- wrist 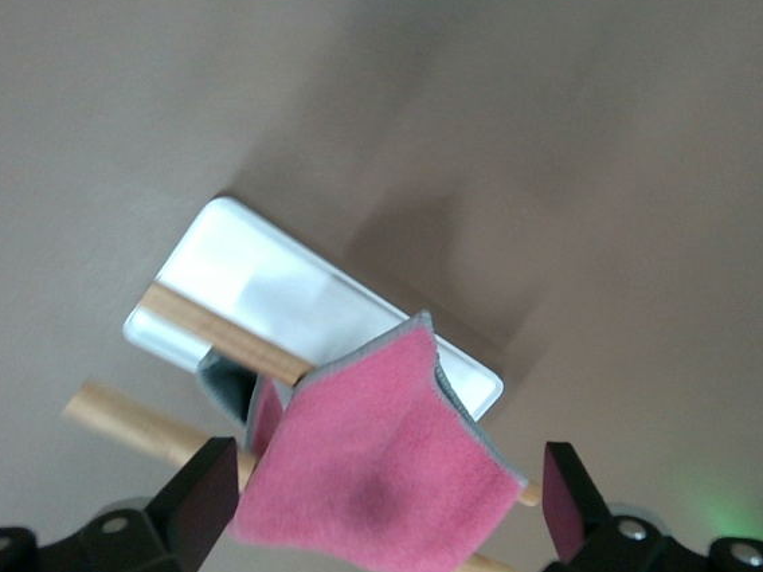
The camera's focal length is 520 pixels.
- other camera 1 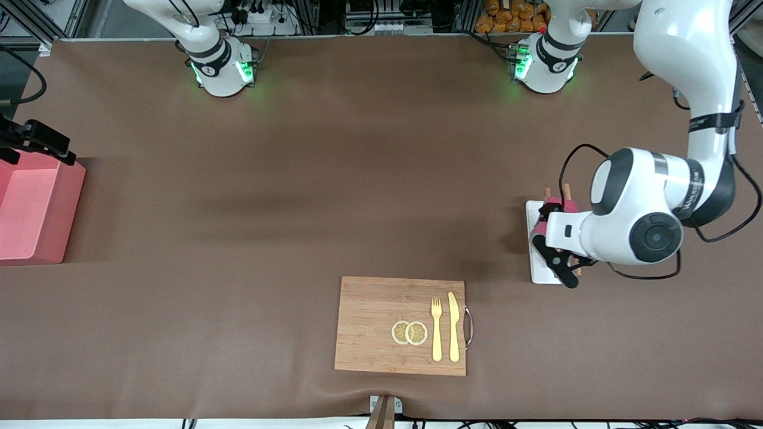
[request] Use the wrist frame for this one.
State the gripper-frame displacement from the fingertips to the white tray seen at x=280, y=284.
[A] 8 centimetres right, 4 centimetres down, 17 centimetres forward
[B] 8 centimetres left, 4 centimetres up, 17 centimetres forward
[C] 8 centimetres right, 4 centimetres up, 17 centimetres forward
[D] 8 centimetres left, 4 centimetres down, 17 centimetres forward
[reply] B
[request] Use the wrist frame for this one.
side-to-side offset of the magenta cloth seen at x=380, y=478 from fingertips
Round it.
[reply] 1 centimetre left
